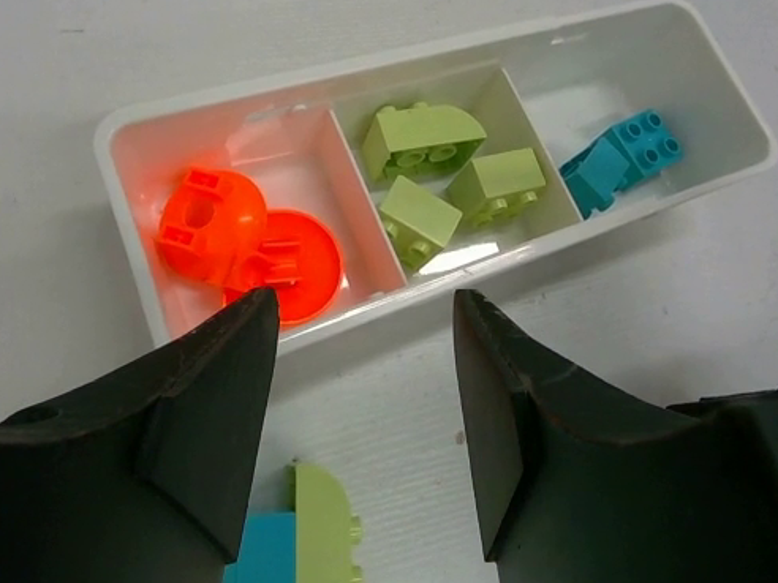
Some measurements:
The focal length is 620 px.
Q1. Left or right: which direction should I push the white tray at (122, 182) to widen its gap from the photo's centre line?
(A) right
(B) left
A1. (B) left

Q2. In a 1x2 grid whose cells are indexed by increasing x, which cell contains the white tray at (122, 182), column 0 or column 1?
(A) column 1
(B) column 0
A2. (B) column 0

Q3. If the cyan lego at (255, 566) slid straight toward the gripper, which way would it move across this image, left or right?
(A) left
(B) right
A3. (B) right

